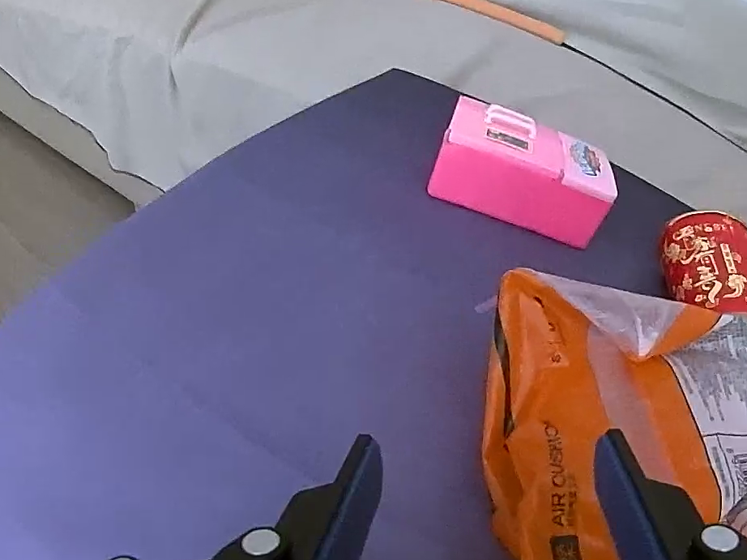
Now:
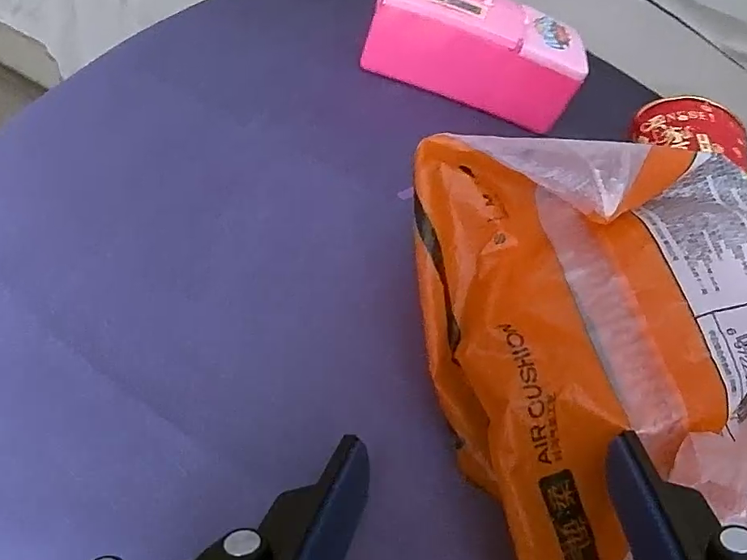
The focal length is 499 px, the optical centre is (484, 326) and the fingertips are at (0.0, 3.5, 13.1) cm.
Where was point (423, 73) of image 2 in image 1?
[480, 199]
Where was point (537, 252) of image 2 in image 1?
[582, 373]
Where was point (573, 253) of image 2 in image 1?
[610, 378]
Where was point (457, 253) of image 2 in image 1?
[522, 365]
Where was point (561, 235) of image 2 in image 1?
[602, 363]
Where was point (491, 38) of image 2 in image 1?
[538, 170]
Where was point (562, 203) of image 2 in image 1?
[608, 341]
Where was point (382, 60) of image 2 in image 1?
[446, 188]
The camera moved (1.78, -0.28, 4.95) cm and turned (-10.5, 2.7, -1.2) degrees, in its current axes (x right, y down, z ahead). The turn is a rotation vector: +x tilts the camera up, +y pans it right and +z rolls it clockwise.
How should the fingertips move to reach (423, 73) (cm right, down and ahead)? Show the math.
Match in image 1: (480, 199)
Lens distortion: too large to triangulate
Estimated depth ~ 22.5 cm
Right of the camera ~ -3.1 cm
Down from the camera ~ -12.6 cm
Offset = (right, down, depth) - fingertips = (-3.1, -12.6, 22.5) - (0.0, 3.5, 13.1) = (-3.1, -16.1, 9.4) cm
Would closing now pinch that exact spot? no
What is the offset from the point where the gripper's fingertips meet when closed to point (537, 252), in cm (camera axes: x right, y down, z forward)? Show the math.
Match in image 1: (582, 373)
Lens distortion: too large to triangulate
Estimated depth ~ 12.5 cm
Right of the camera = (x - centre x) * depth / focal length = (537 - 484) * 12.5 / 499 = 1.3 cm
Down from the camera = (y - centre y) * depth / focal length = (252 - 326) * 12.5 / 499 = -1.9 cm
Offset = (right, down, depth) - fingertips = (1.3, -1.9, 12.5) - (0.0, 3.5, 13.1) = (1.3, -5.4, -0.6) cm
Would closing now pinch that exact spot? no
